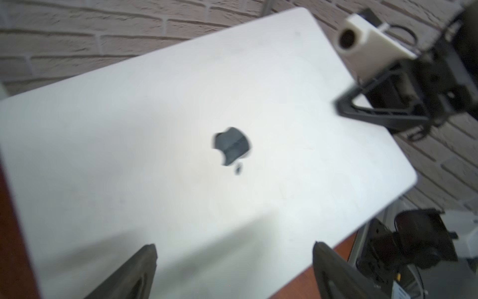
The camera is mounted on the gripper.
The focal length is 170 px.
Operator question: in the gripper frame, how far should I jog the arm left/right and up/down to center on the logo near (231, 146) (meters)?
left: 0.003 meters / up: 0.026 meters

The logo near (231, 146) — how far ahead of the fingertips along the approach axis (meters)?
0.076 meters

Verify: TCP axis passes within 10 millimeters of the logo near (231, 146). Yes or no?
no

